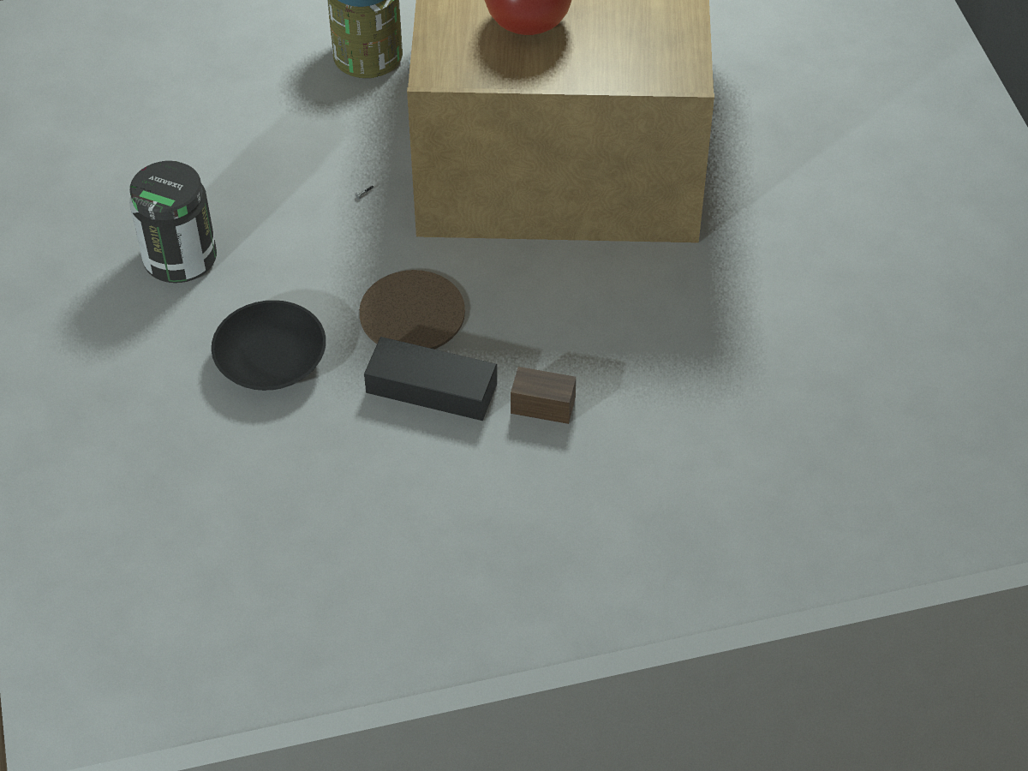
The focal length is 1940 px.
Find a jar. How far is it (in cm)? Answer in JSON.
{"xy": [172, 222], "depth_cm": 183.9}
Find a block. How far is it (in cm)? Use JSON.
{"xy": [543, 395], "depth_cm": 178.2}
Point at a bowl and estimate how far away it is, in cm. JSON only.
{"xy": [268, 344], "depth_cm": 185.7}
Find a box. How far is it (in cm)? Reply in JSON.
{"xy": [431, 378], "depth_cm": 179.7}
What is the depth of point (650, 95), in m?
1.785
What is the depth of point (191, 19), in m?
2.146
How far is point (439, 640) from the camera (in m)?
1.662
